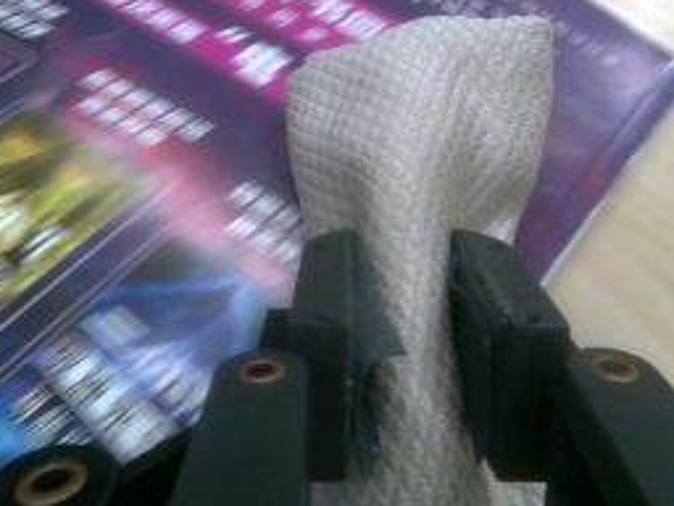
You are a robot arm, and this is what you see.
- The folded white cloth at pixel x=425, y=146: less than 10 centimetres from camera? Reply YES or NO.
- YES.
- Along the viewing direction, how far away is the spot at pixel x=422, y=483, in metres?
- 0.071 metres.
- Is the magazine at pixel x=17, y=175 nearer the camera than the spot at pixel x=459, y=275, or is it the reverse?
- The spot at pixel x=459, y=275.
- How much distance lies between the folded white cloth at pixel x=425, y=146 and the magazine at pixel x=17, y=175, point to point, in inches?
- 3.5 inches.
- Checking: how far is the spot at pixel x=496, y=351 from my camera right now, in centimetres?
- 6.7 centimetres.
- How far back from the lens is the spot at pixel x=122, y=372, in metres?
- 0.105 metres.
